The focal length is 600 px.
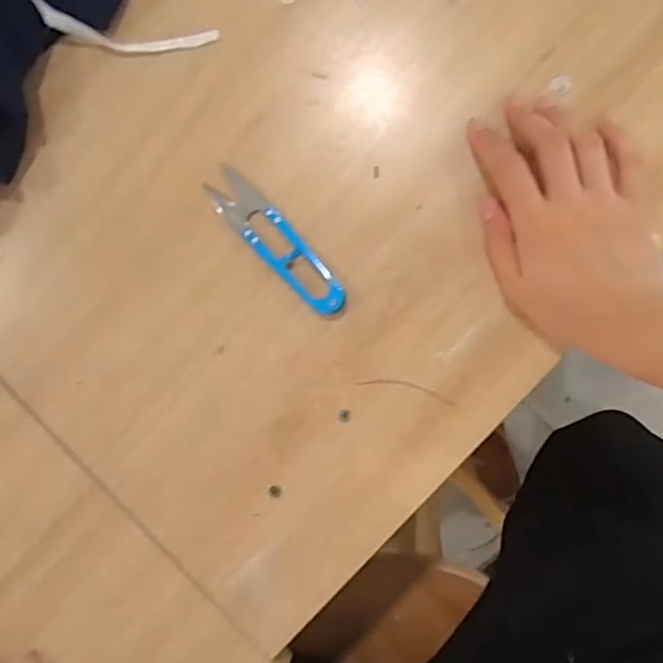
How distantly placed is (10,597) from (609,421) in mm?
585

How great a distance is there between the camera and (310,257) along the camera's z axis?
380 millimetres

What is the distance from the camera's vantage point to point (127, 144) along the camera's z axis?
40.2 cm

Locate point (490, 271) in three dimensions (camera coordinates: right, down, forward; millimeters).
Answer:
(97, -37, 365)

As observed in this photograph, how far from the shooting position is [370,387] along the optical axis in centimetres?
37.6

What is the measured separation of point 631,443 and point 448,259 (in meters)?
0.40

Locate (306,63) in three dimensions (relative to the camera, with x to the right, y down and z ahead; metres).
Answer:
(-0.016, -0.173, 0.387)

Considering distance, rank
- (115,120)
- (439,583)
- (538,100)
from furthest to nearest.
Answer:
(439,583) → (115,120) → (538,100)

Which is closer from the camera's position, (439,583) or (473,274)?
(473,274)

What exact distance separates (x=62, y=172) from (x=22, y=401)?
15.8 centimetres

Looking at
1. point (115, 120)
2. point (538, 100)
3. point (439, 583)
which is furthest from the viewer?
point (439, 583)

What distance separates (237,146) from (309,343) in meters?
0.14

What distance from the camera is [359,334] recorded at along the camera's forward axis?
0.38 m

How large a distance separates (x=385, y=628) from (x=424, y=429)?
0.25 m

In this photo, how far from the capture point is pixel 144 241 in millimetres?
396

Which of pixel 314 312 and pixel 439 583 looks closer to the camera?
pixel 314 312

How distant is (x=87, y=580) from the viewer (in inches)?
15.78

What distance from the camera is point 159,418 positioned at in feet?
1.30

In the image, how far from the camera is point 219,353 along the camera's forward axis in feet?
1.28

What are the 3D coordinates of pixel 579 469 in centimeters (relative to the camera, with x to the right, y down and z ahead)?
(26.9, 14.9, 65.0)

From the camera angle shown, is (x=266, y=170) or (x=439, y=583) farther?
(x=439, y=583)

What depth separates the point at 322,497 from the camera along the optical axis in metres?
0.38

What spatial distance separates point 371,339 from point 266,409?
0.266 feet
